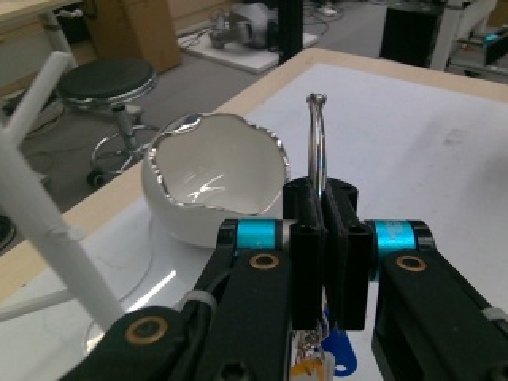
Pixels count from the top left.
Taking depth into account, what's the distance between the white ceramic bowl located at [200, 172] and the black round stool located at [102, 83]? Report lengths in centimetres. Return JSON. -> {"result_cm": 95}
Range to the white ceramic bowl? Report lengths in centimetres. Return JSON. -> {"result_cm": 36}
